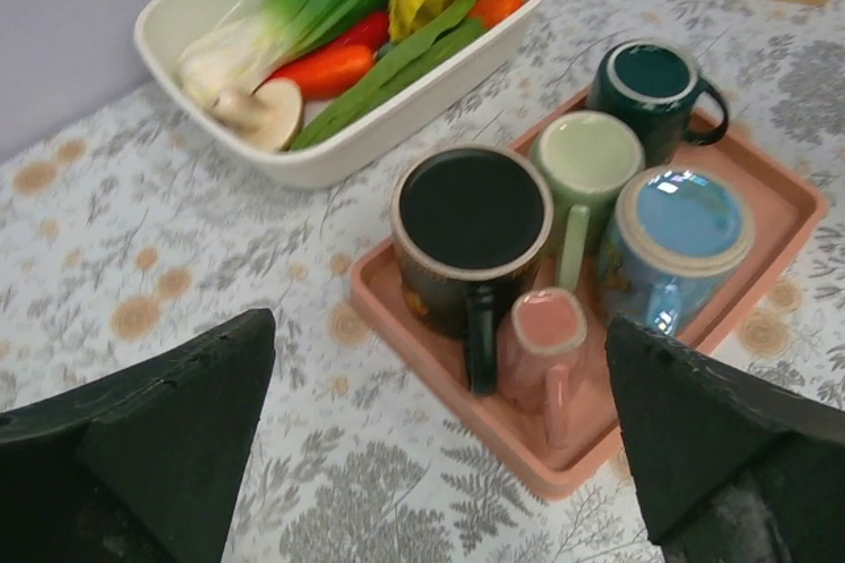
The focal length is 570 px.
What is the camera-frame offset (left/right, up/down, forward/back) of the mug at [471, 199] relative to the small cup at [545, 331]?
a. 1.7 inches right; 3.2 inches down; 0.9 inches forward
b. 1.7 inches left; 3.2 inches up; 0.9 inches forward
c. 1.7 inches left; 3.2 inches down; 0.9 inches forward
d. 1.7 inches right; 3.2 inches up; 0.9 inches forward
b. 1.7 inches left; 3.2 inches up; 0.9 inches forward
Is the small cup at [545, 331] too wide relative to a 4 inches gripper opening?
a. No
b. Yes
a. No
